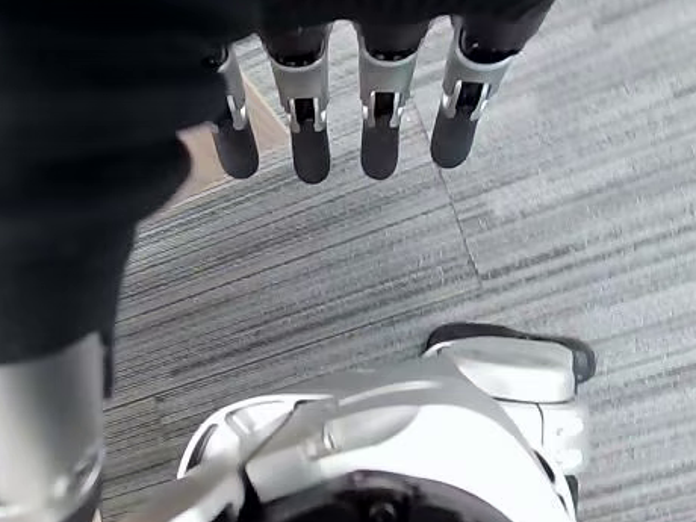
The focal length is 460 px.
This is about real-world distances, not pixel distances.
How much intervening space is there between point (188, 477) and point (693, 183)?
2.026ft

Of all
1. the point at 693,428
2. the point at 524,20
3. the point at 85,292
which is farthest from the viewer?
the point at 693,428

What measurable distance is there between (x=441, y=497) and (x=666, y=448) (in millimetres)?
548

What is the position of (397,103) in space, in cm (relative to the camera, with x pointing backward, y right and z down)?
(-15.9, 1.7, -5.4)

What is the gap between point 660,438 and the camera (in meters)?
0.526

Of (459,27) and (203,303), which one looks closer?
(459,27)

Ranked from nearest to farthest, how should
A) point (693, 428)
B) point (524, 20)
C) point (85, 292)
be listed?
point (85, 292) < point (524, 20) < point (693, 428)

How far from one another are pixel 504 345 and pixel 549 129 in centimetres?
26.6

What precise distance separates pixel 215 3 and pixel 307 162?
0.418 ft

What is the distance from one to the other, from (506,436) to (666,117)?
0.555 metres

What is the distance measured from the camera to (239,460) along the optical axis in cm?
12.3

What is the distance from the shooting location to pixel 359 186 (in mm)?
596

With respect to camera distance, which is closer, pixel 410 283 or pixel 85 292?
pixel 85 292

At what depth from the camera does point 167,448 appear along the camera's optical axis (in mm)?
619

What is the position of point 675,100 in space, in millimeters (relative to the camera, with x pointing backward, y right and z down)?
(-541, 376, -185)

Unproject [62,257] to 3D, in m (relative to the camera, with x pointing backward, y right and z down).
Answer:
(-0.054, -0.034, 0.000)

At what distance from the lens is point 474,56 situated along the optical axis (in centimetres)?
12.5

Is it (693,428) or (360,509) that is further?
(693,428)

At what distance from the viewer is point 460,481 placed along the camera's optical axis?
13.0 cm

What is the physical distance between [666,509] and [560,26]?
57.4 cm

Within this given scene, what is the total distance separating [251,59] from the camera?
64.3 centimetres

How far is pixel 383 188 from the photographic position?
591mm

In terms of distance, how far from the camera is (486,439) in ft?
0.448
